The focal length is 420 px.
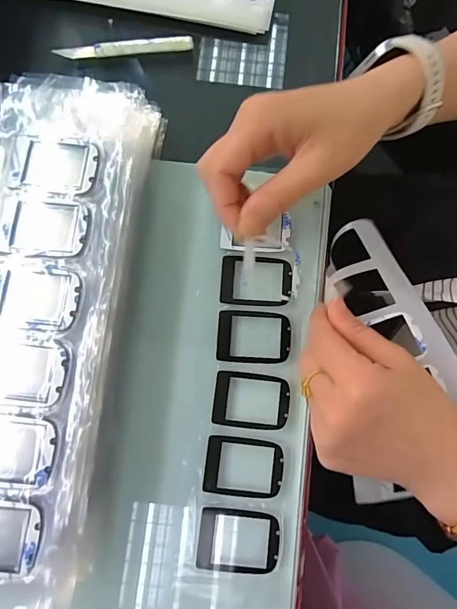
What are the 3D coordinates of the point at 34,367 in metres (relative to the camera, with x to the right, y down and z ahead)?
(-0.107, 0.034, 0.243)

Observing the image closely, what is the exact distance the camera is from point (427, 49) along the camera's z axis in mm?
244

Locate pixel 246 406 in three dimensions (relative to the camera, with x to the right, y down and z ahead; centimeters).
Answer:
(1.3, 6.9, 29.1)

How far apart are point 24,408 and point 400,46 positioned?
306 mm

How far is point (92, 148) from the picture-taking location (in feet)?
0.857

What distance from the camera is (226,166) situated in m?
0.227

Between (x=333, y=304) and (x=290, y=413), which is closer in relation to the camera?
(x=333, y=304)

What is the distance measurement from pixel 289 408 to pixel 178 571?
122 mm

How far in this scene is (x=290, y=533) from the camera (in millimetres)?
277

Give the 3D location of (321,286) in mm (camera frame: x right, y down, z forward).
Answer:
(67, -13, 297)

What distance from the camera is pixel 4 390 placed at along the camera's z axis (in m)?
0.241

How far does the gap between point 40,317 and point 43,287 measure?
1.7cm

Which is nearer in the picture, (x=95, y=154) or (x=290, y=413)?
(x=95, y=154)

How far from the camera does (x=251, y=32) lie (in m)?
0.333

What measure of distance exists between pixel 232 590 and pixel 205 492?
0.059m

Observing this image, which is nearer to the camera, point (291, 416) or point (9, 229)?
point (9, 229)

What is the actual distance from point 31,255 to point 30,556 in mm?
158

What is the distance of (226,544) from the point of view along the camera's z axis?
0.278 m

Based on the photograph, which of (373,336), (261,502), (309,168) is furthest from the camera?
(261,502)

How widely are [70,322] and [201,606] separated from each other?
0.193 meters

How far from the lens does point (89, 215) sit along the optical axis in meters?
0.255

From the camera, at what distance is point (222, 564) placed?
10.87 inches

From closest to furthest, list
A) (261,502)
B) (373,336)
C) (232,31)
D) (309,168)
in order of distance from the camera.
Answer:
(309,168) → (373,336) → (261,502) → (232,31)
